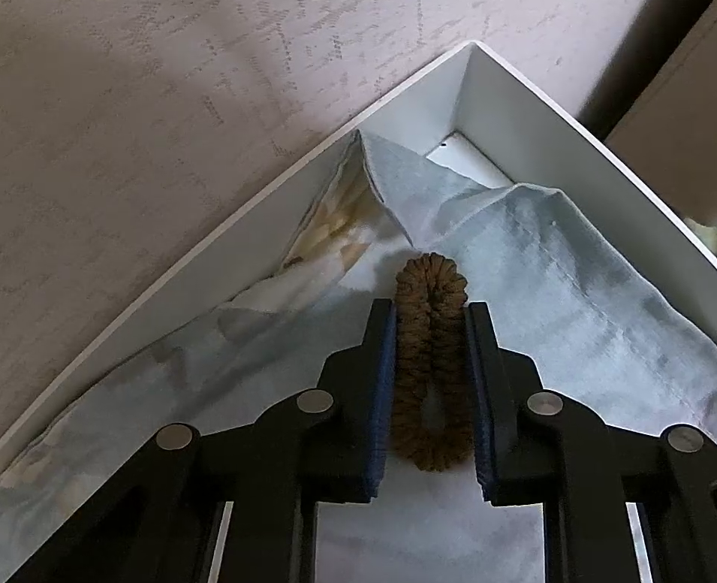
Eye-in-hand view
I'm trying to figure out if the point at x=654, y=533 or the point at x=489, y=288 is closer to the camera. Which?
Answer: The point at x=654, y=533.
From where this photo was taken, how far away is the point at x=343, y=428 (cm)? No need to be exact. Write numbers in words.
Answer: Eight centimetres.
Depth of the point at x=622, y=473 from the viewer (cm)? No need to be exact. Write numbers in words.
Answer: Seven centimetres.
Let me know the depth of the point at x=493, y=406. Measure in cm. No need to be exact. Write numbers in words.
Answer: Eight centimetres.
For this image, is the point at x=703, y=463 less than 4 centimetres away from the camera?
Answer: No.
